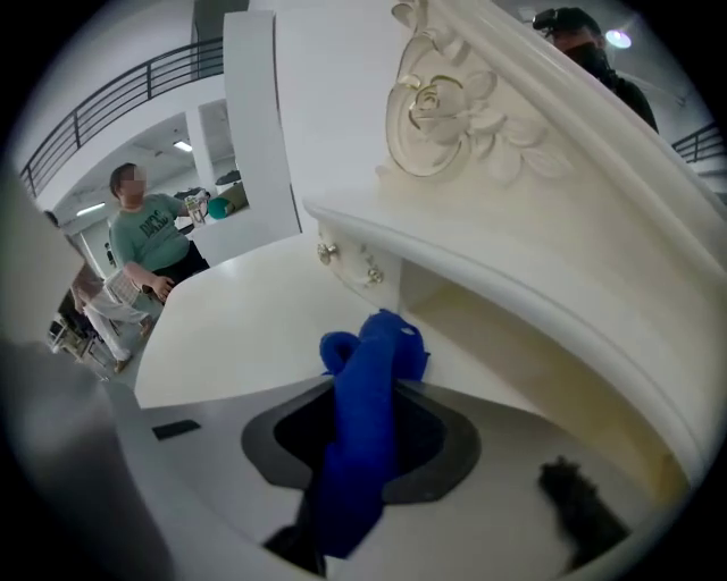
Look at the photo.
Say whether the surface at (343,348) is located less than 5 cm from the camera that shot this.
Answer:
No
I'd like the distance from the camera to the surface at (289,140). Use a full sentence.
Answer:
The distance from the camera to the surface at (289,140) is 60.5 cm.
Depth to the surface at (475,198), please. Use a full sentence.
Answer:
The surface at (475,198) has a depth from the camera of 14.3 cm.
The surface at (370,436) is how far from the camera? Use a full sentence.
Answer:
Seen from the camera, the surface at (370,436) lies at a depth of 6.7 cm.
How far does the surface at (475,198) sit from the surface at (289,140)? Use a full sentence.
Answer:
The direct distance between the surface at (289,140) and the surface at (475,198) works out to 90.8 cm.
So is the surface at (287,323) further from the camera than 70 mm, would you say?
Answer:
Yes
